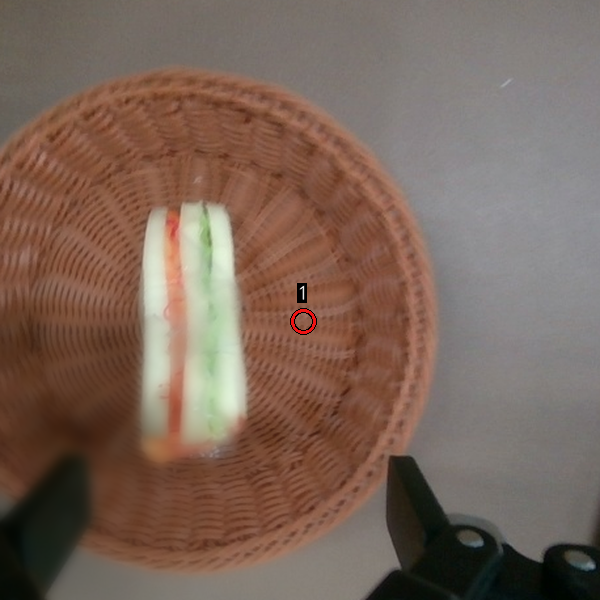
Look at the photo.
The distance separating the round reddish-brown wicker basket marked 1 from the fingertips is 17.4 centimetres.
